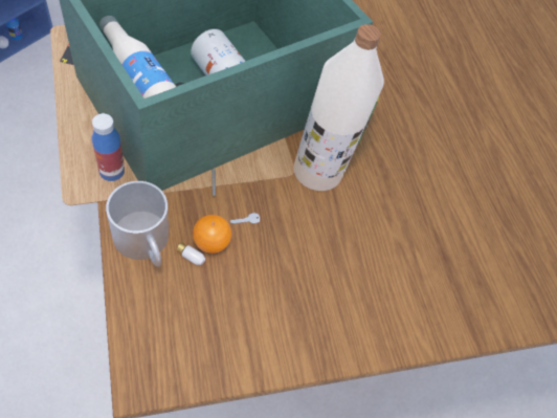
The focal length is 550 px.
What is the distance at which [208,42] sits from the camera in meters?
1.007

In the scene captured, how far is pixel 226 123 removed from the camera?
0.866 meters

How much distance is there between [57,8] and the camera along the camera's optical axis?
210.6 cm

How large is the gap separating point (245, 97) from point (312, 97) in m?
0.160

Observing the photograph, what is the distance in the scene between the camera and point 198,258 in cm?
84.7

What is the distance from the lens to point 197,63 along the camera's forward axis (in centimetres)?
103.8

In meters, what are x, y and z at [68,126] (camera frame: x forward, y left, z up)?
(0.955, 0.372, 0.147)

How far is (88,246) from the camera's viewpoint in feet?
5.312

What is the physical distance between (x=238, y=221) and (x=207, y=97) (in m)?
0.221

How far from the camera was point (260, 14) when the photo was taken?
112.6cm

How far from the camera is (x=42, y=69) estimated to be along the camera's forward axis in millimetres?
1940

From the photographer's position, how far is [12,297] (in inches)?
59.26

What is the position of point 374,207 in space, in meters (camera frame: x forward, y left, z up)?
(0.968, -0.165, 0.002)

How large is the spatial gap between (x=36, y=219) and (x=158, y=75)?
3.324 ft

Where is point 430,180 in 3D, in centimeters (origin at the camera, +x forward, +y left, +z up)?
(101.7, -27.4, 5.1)
